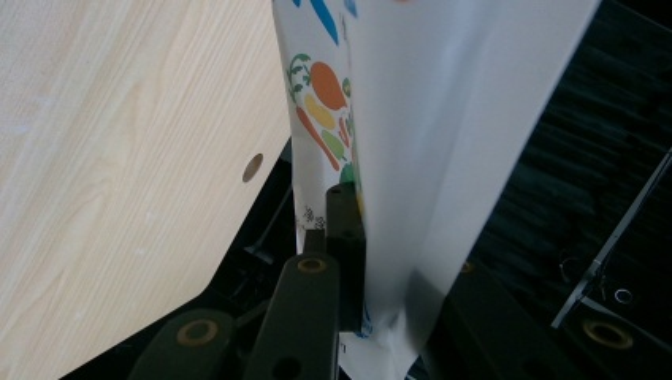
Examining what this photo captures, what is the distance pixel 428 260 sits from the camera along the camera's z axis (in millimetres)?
67

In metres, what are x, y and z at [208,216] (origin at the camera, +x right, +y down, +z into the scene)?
(-0.166, 0.035, 0.451)

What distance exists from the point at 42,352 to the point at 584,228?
211.4 cm

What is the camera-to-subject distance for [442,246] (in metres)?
0.06

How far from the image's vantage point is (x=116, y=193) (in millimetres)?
269

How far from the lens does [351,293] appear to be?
8.3 centimetres

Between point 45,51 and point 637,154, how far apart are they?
2140 mm

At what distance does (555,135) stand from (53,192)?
2.08 m

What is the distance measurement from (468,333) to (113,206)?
294 millimetres

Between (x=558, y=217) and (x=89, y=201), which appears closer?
(x=89, y=201)

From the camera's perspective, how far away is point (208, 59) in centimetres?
28.5

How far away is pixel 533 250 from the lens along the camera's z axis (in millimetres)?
1887

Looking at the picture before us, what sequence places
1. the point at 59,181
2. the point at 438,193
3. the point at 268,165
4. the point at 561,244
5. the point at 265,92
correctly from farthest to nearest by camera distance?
the point at 561,244, the point at 268,165, the point at 265,92, the point at 59,181, the point at 438,193

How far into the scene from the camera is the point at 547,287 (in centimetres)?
186.6

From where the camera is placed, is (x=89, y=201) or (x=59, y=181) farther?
(x=89, y=201)

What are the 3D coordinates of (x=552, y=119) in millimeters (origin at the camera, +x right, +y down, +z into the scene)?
(1136, -366, 1792)

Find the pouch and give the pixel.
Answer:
(412, 143)

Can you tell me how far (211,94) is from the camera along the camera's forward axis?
12.40 inches
